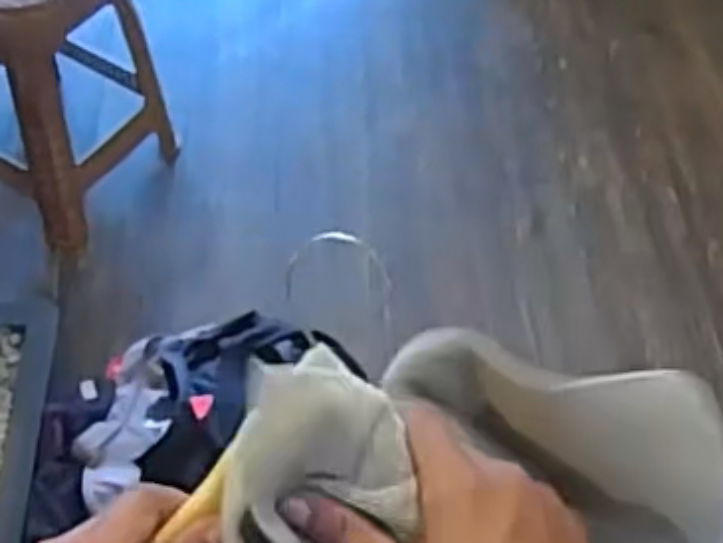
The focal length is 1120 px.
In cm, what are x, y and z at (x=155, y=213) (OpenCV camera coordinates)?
(-37.8, -10.7, 202.9)

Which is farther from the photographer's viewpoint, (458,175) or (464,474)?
(458,175)

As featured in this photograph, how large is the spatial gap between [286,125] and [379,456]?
5.715 feet

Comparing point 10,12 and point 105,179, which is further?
point 105,179

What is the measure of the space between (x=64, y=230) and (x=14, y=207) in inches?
4.94

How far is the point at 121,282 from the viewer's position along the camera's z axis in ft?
6.216

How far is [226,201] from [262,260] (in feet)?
0.575

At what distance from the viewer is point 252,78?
2233mm

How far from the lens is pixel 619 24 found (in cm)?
237.1

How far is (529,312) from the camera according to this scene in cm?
195.1

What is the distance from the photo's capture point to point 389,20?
2.353 meters

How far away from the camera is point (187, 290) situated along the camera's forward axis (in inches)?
74.24

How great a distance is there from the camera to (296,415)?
0.450 m

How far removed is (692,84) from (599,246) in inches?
19.44

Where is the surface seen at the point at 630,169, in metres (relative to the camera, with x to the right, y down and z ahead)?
(0.498, -0.192, 2.139)

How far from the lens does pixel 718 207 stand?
208.1 centimetres

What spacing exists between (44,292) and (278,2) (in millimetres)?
857

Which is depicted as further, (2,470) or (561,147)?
(561,147)

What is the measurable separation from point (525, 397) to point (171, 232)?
153.0 centimetres

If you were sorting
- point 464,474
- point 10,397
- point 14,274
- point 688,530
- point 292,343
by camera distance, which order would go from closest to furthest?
point 464,474 → point 688,530 → point 292,343 → point 10,397 → point 14,274

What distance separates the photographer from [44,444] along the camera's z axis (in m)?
1.627

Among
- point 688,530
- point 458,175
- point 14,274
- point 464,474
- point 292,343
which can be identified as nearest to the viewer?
point 464,474

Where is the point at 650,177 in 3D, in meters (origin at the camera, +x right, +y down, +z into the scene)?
(0.532, -0.177, 2.132)
